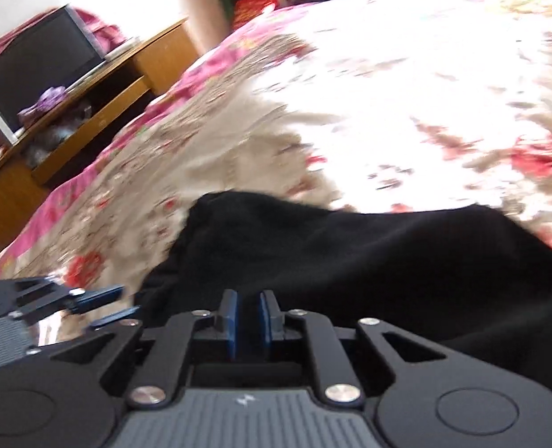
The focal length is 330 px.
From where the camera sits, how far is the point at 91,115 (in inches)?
47.10

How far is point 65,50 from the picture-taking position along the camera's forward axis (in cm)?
122.6

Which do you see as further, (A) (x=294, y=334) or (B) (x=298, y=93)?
(B) (x=298, y=93)

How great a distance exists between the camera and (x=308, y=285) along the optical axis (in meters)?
0.209

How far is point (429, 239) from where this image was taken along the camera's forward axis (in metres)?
0.204

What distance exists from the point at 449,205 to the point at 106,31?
6.072 ft

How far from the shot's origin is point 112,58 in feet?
4.522

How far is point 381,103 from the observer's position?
1.437 feet

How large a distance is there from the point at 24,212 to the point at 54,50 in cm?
84.5

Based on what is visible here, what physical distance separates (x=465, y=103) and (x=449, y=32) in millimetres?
313

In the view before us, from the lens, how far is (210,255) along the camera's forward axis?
0.287 m

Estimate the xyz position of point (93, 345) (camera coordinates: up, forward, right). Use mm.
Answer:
(-31, 70, -45)

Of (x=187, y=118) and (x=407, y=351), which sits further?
(x=187, y=118)

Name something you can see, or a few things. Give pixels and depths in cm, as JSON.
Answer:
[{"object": "wooden TV stand", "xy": [80, 108], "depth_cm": 116.5}, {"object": "dark screen", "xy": [35, 59], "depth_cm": 111.7}]

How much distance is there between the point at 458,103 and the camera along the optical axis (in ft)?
1.244

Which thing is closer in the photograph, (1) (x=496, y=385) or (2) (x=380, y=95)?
(1) (x=496, y=385)

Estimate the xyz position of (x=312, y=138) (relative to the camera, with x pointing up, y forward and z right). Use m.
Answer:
(0.111, 0.422, 0.049)

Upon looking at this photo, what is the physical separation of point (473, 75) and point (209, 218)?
1.451 ft
